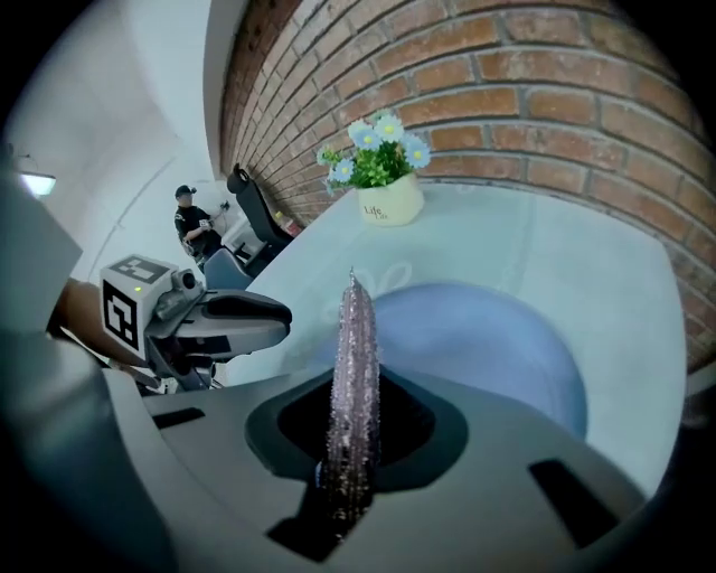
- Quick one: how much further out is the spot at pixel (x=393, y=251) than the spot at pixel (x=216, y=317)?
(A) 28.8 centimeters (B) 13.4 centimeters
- (B) 13.4 centimeters
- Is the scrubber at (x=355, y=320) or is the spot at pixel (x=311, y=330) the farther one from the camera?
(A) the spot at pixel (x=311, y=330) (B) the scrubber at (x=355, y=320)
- (A) the spot at pixel (x=311, y=330)
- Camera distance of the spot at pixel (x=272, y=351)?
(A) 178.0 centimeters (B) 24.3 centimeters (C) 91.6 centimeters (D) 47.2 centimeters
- (B) 24.3 centimeters
